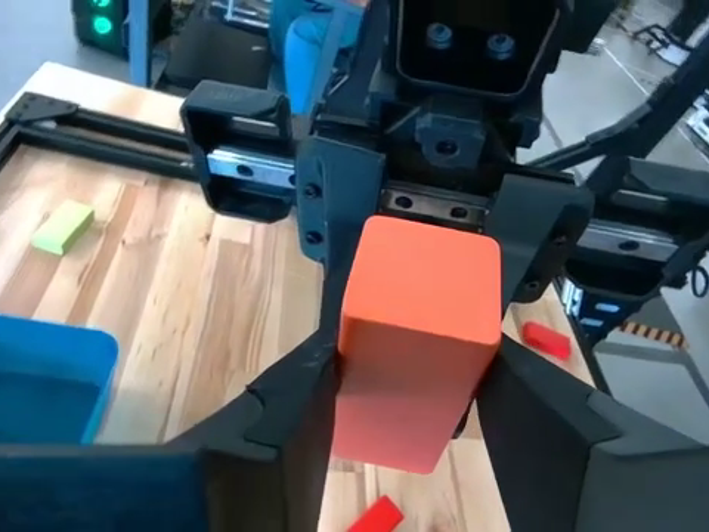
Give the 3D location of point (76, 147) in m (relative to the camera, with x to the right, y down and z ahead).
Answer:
(-0.330, -0.141, 0.572)

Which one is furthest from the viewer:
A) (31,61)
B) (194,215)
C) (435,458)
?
(31,61)

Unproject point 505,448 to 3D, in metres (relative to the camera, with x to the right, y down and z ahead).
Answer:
(0.027, 0.032, 0.083)

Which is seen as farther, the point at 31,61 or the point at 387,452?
the point at 31,61

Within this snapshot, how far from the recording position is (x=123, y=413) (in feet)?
1.316

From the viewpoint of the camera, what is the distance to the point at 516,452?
0.258ft

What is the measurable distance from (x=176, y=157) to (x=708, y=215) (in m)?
0.586

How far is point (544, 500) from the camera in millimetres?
69

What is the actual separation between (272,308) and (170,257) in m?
0.124

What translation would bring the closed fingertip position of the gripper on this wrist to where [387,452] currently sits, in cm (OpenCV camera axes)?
(-0.4, 2.7, 1.0)

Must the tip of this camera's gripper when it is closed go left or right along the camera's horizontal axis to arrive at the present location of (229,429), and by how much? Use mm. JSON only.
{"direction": "left", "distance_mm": 29}

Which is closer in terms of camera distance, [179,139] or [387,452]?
[387,452]

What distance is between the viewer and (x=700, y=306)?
262.9 centimetres

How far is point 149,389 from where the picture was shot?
16.59 inches

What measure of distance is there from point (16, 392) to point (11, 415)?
2.0 centimetres

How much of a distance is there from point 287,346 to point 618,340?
2.146 metres

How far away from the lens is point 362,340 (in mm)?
91

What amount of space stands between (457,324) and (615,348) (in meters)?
2.394

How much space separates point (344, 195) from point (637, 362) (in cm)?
239.9

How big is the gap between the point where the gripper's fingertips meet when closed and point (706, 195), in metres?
0.109

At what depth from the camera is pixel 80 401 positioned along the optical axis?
394mm

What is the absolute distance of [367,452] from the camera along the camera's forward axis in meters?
0.121

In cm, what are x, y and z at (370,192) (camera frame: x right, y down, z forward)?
(0.5, -2.2, 14.8)

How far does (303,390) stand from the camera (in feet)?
0.242

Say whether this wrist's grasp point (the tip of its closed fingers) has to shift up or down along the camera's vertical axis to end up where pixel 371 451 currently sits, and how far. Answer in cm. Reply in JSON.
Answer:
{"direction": "down", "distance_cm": 2.7}

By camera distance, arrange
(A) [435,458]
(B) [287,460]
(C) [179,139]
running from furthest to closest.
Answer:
1. (C) [179,139]
2. (A) [435,458]
3. (B) [287,460]

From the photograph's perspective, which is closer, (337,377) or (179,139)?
(337,377)
